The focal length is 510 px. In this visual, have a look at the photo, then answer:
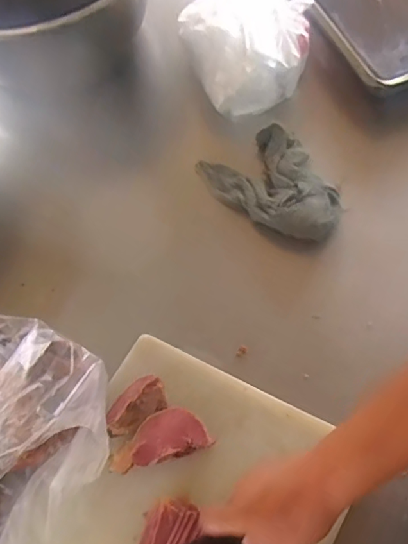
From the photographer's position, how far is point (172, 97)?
95.2cm

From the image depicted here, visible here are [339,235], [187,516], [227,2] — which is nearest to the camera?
[187,516]

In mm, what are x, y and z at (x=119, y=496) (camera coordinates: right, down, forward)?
(-93, 250, 525)

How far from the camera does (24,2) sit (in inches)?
40.39

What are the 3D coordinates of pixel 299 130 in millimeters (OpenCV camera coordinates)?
(147, -197, 818)

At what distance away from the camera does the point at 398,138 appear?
2.659ft

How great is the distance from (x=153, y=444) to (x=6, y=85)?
0.677 m

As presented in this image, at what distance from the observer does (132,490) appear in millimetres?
531

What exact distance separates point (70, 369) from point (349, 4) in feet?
2.730

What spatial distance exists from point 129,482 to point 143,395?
0.325 feet

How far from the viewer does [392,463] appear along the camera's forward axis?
13.74 inches

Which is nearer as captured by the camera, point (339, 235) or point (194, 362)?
point (194, 362)

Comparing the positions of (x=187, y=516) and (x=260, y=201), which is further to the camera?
(x=260, y=201)

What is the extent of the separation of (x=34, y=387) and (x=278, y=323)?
31.4 centimetres

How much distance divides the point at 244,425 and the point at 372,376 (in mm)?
165

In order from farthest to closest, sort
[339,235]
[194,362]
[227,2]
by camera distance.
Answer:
1. [227,2]
2. [339,235]
3. [194,362]

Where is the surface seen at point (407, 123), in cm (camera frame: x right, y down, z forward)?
(31.4, -21.2, 82.2)

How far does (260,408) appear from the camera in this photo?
0.578m

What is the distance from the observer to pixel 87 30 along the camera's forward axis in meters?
0.908

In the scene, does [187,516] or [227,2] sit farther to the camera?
[227,2]

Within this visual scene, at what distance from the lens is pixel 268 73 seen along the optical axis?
808 millimetres

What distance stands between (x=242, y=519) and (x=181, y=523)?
0.460 feet

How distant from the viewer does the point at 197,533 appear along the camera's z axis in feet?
1.337
